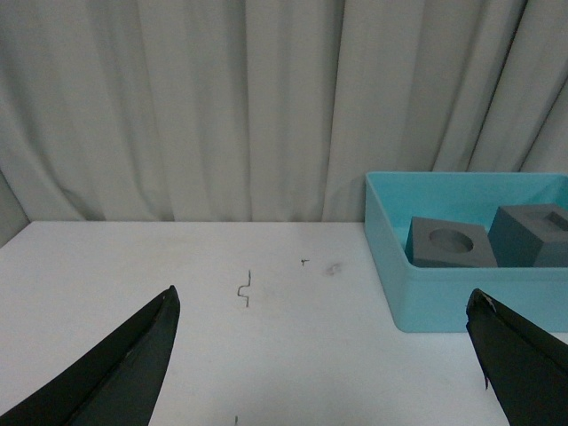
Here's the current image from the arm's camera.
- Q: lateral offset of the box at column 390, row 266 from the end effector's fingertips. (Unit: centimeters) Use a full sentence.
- The lateral offset of the box at column 390, row 266 from the gripper fingertips is 12 centimeters to the right.
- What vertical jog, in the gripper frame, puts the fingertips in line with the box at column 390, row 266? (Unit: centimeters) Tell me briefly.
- The gripper should go 19 centimeters down.
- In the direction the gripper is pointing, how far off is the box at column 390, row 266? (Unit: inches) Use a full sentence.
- Along where the gripper points, the separation between its tips and the box at column 390, row 266 is 10 inches.
